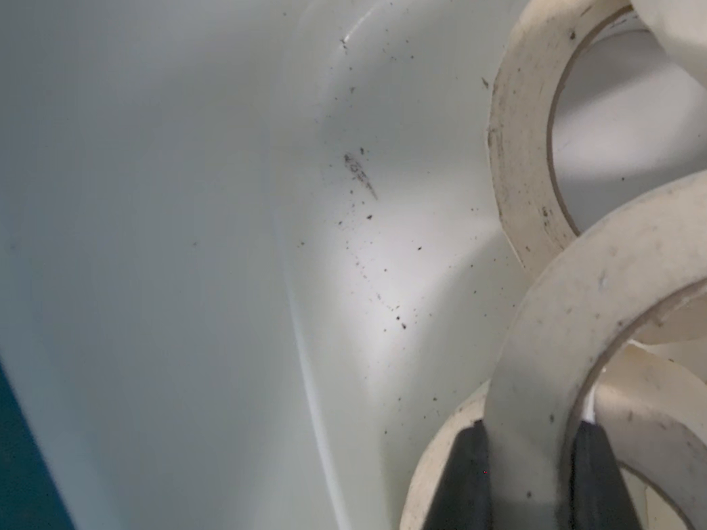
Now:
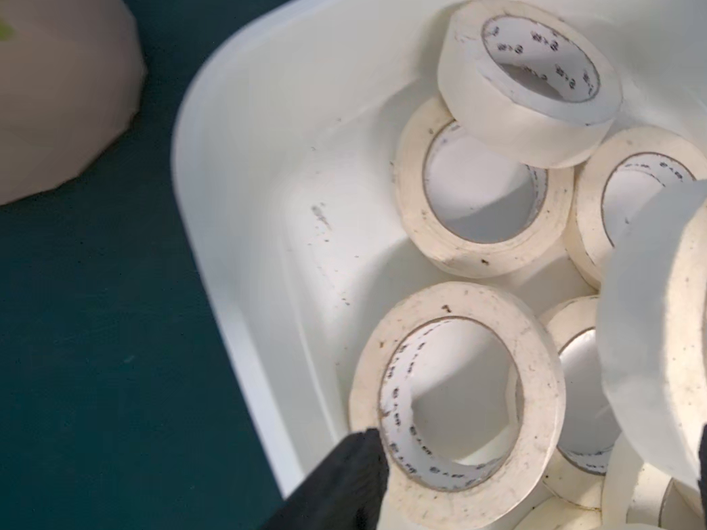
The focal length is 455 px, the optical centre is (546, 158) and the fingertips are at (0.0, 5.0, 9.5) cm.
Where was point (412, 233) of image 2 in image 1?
[519, 248]
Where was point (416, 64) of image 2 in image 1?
out of view
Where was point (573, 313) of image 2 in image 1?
out of view
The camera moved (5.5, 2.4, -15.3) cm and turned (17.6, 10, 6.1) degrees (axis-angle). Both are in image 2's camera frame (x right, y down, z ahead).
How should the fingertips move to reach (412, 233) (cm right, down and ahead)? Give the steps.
In image 1: (519, 248)
Lens distortion: small
With the camera's turn undone = (519, 248) rotated by (-17.6, -10, -6.1) degrees = (448, 420)
Parallax in y = 420 - 233 = 187 px
Pixels from centre = 420 - 158 = 262 px
Depth = (focal length * move down - pixels from centre * move ahead) / parallax = (455 * 2.4 - 262 * (-15.3)) / 187 = (1092 - (-4008.6)) / 187 = 5100.6 / 187 = 27.3 cm
Right of the camera ≈ -8.0 cm
Down from the camera ≈ 4.2 cm
Offset = (right, down, depth) - fingertips = (-8.0, 4.2, 27.3) - (0.0, 5.0, 9.5) = (-8.0, -0.8, 17.8) cm
Would the fingertips close on that exact spot? no
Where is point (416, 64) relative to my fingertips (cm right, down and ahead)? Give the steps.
In image 1: out of view, so can't triangulate
Depth ≈ 30.8 cm
Right of the camera ≈ -8.8 cm
Down from the camera ≈ -6.0 cm
Offset = (right, down, depth) - fingertips = (-8.8, -6.0, 30.8) - (0.0, 5.0, 9.5) = (-8.8, -11.0, 21.3) cm
Would the fingertips close on that exact spot? no
